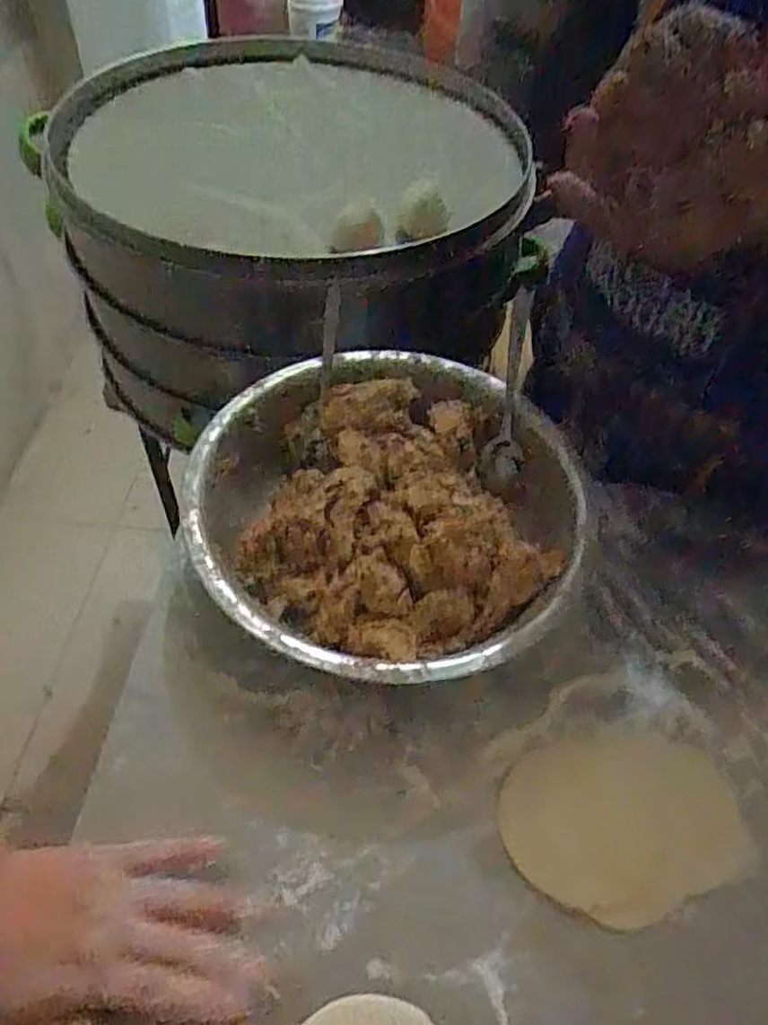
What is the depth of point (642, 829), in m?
0.451
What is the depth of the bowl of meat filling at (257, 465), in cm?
54.0
